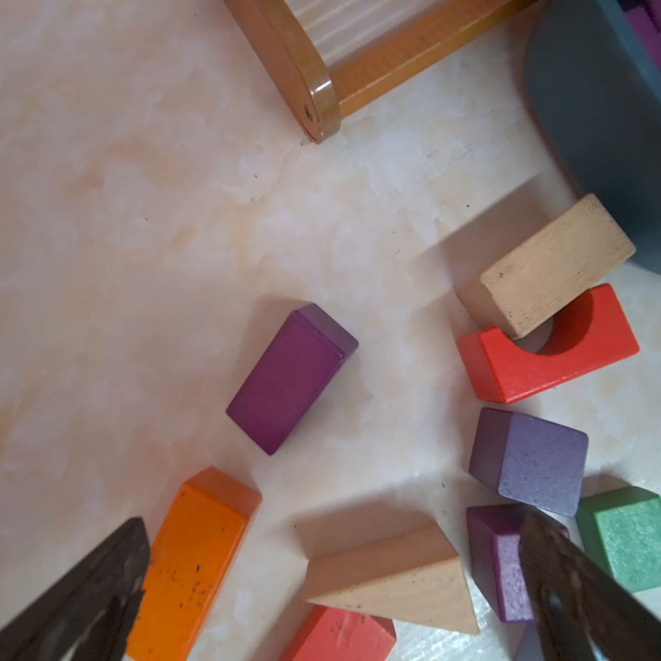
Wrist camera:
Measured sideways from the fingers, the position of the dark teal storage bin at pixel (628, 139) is 10.4 cm to the right.
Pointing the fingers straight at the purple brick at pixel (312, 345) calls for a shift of 0.7 cm to the left and 1.1 cm up.
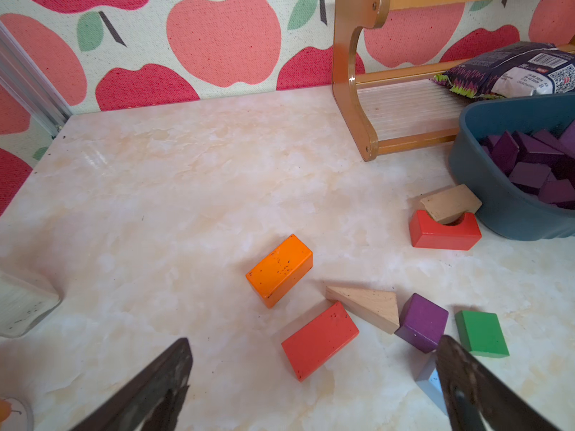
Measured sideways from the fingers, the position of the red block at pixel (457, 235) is 14.4 cm to the right.
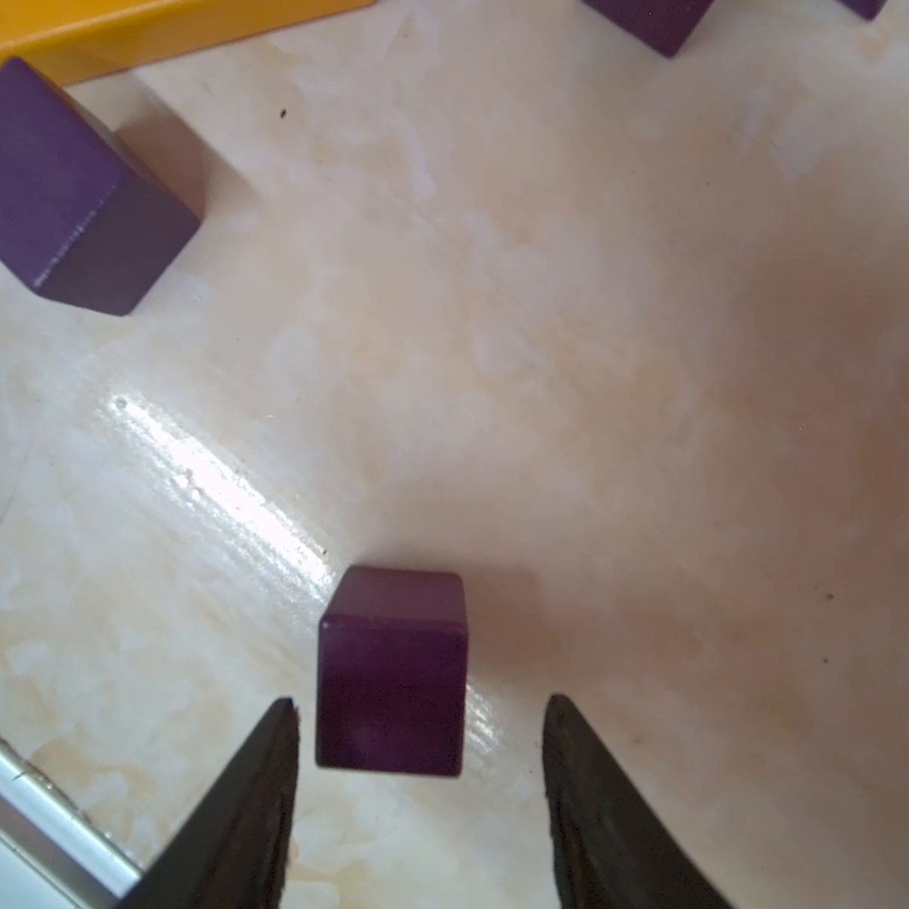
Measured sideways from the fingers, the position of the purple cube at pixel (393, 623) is 0.5 cm to the left.
